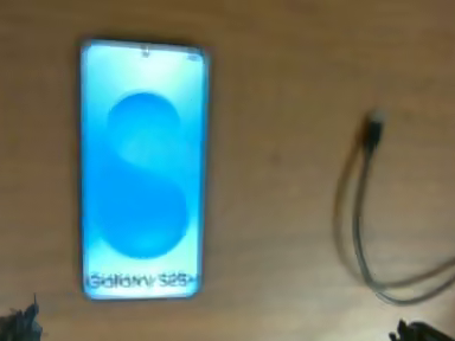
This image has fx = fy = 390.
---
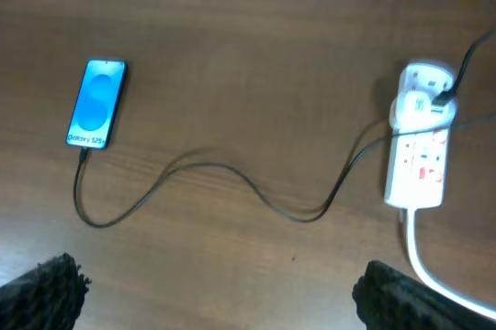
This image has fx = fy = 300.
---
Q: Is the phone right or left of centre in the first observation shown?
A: left
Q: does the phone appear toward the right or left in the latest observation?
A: left
